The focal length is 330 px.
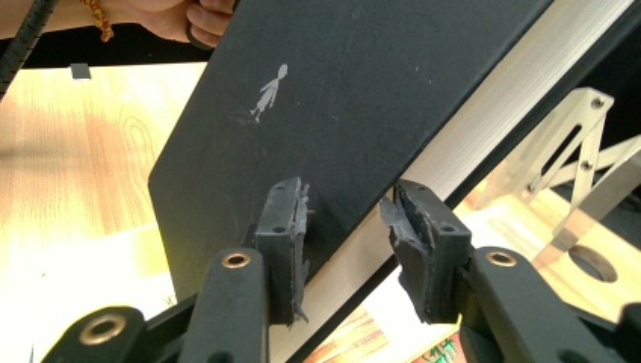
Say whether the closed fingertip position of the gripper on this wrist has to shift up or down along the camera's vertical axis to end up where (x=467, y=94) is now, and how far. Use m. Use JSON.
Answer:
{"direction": "up", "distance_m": 0.035}

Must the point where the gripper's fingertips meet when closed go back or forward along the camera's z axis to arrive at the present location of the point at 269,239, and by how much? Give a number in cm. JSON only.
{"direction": "back", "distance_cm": 3.8}

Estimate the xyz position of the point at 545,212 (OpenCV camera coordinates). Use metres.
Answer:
(0.284, 0.038, 0.410)

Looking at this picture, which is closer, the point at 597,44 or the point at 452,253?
the point at 452,253

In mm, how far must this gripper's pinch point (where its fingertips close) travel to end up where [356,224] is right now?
9

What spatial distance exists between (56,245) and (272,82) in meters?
0.228

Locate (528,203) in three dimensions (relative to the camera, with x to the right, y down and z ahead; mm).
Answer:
(268, 27, 418)

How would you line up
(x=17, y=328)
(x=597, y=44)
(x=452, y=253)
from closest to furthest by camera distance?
(x=452, y=253) < (x=597, y=44) < (x=17, y=328)

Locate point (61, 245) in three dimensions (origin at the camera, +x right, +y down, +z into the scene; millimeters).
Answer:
(-203, 50, 257)

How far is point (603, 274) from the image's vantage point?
0.346m

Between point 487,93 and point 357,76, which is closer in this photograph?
point 487,93

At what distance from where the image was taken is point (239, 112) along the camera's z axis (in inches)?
7.16

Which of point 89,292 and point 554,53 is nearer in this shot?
point 554,53

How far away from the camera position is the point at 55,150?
0.334m

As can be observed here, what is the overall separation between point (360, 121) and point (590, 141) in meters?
0.311

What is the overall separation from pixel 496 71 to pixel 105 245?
29.1 cm

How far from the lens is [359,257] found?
0.123 meters

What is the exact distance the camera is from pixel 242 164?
17.2cm

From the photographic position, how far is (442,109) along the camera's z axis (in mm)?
103

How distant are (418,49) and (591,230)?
16.90 inches

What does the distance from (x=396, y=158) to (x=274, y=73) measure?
3.45 inches

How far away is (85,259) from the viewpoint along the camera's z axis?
0.251 m

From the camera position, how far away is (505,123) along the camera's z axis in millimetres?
102

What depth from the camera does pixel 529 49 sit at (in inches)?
3.70

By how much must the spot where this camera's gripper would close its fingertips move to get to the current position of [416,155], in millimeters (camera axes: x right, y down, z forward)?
(23, -17, -6)

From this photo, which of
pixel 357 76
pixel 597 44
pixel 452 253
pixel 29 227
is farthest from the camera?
pixel 29 227

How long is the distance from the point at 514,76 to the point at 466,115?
0.017 metres
